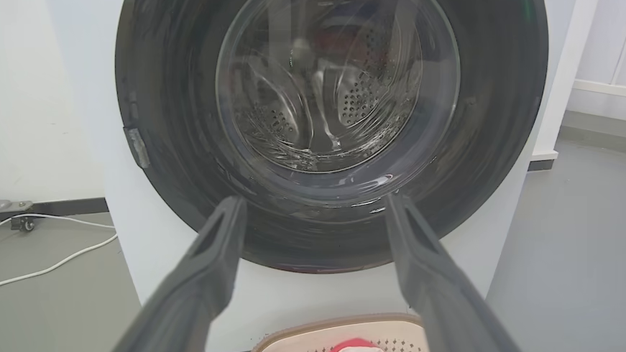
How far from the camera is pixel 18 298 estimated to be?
807mm

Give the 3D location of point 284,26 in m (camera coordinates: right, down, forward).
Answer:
(-0.034, -0.176, 0.421)

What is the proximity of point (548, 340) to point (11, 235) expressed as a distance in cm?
137.6

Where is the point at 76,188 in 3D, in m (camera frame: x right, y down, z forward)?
(-0.690, 0.037, 1.056)

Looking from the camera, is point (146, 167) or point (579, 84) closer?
point (146, 167)

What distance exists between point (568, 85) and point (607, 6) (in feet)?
1.985

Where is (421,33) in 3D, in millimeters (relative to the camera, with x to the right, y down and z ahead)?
(131, -173, 424)

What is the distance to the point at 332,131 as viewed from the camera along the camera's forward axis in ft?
1.672

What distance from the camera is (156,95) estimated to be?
1.261 feet

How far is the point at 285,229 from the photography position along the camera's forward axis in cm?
48.8

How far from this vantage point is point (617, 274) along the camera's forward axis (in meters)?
0.806

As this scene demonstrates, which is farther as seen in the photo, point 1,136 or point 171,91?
point 1,136

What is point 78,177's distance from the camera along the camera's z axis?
41.03 inches

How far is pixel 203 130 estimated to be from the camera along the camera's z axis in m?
0.431

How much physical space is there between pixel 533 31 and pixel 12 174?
1.261m

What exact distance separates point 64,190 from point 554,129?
5.364 feet

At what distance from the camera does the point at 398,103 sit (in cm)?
49.6

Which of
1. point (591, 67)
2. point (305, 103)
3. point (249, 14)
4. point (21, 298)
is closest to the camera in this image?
point (249, 14)

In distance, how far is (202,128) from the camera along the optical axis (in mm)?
429

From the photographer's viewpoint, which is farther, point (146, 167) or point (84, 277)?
point (84, 277)

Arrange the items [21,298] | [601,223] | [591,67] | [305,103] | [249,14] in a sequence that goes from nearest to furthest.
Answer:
[249,14] → [305,103] → [21,298] → [601,223] → [591,67]

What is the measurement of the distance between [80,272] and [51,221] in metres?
0.301

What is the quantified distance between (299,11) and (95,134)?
0.903 ft
